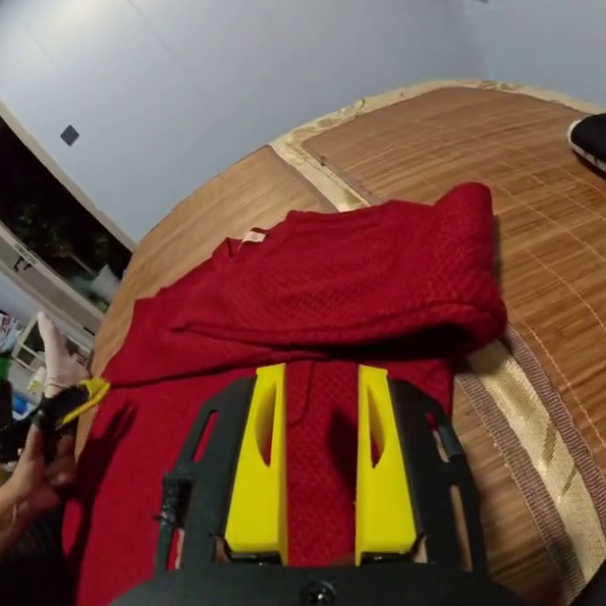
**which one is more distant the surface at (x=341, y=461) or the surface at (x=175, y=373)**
The surface at (x=175, y=373)

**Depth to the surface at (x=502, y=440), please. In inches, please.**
Approx. 5.4 in

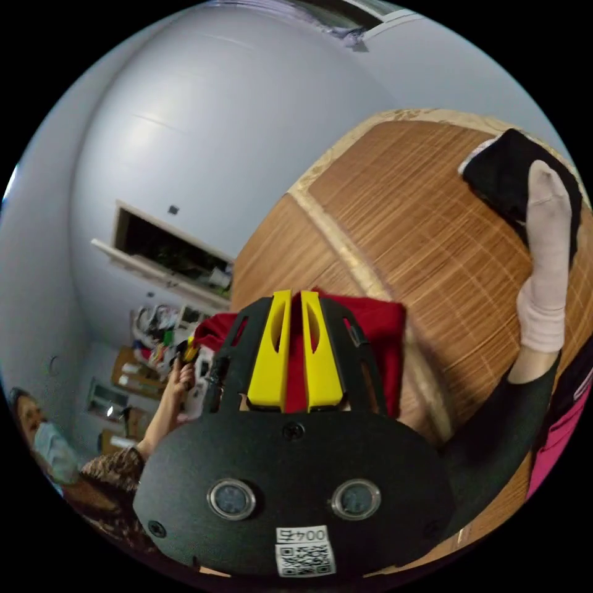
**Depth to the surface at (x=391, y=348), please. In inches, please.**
Approx. 11.5 in

